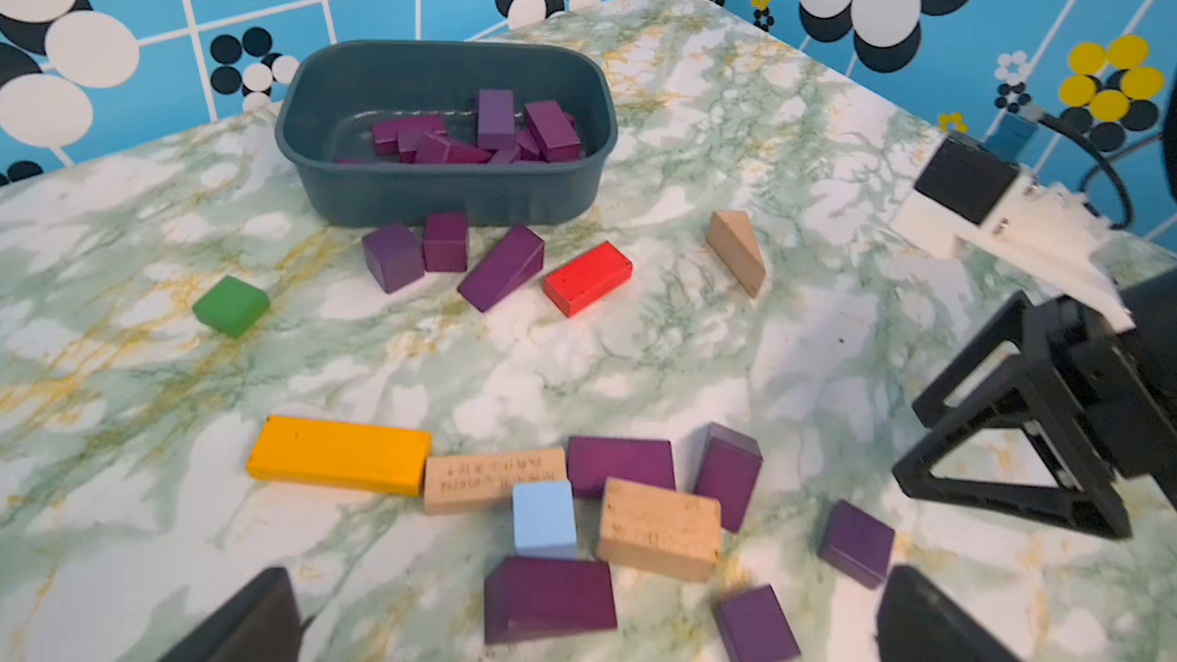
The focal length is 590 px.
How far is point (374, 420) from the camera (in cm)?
35.0
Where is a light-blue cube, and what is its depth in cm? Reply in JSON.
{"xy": [545, 516], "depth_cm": 29.4}
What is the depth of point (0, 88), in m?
0.423
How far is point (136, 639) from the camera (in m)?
0.269
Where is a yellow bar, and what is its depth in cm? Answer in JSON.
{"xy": [339, 452], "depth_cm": 32.0}
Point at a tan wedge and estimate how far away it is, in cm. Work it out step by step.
Position in the image: (736, 250)
Edges: (714, 213), (765, 278)
Size in pixels = sqrt((765 - 714)^2 + (278 - 213)^2) = 83 px
Physical size: about 6.0 cm
Distance = focal length * physical size / size in pixels = 590 * 6.0 / 83 = 42.7 cm
